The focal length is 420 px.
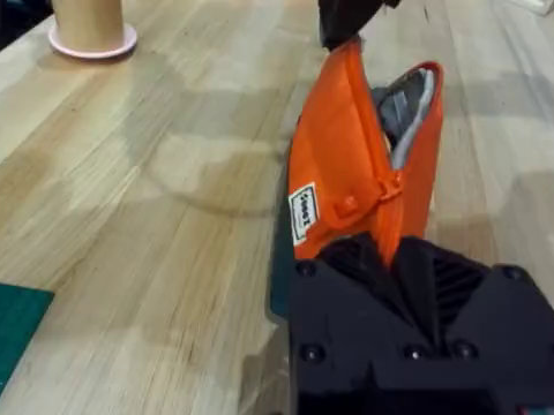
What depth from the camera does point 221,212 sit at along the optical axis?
29.7cm

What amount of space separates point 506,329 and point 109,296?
202 millimetres

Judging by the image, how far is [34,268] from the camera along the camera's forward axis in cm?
24.7

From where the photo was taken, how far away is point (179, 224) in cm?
28.5

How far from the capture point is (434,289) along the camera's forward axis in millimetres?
158

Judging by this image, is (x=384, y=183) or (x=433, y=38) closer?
(x=384, y=183)

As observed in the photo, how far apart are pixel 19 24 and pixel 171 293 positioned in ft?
7.23

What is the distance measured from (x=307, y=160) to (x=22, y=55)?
0.32 meters

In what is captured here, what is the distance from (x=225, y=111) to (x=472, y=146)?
0.23 m

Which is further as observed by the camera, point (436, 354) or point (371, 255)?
point (371, 255)

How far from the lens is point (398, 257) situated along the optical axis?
0.18 m

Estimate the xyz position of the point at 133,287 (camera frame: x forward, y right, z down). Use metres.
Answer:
(0.248, -0.085, 0.047)

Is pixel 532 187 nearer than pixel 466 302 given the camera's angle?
No

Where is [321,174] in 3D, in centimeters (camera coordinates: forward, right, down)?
(22.1, 2.3, -1.7)

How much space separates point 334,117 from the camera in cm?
22.4

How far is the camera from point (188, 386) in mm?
215

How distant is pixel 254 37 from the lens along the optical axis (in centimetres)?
48.0

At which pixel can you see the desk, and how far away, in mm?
(146, 173), 312 mm
